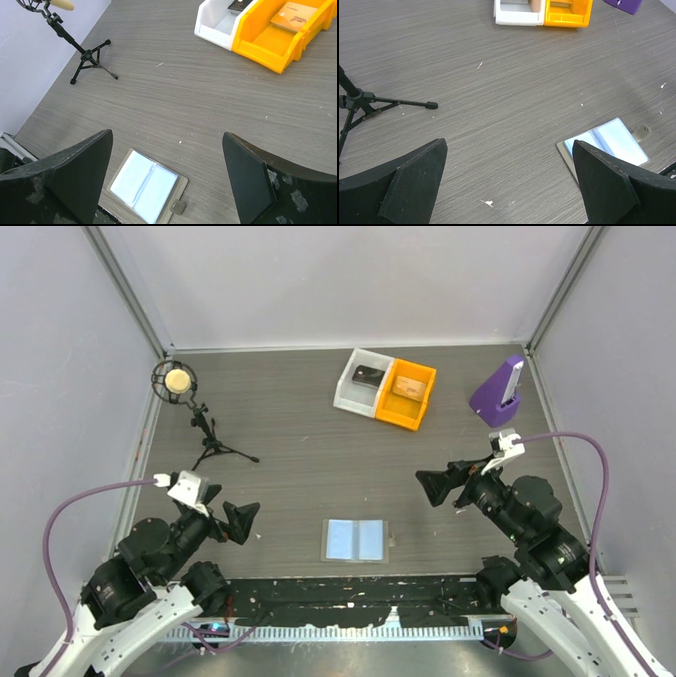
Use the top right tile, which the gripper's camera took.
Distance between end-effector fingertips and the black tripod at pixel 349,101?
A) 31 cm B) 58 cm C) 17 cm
A
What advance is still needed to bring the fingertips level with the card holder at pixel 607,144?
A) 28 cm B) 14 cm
B
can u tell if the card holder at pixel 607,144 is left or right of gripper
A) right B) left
A
